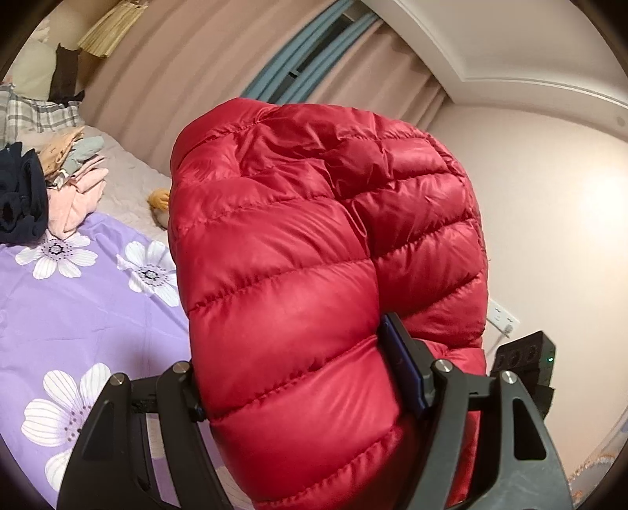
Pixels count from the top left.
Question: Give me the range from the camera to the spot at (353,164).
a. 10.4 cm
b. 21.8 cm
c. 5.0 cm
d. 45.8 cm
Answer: a.

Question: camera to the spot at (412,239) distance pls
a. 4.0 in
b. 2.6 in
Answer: a.

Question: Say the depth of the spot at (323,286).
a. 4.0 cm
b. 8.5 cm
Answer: b.

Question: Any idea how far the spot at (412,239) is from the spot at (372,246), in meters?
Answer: 0.019 m.

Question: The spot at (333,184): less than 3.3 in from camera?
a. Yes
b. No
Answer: b.

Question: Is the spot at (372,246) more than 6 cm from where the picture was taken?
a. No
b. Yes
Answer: b.

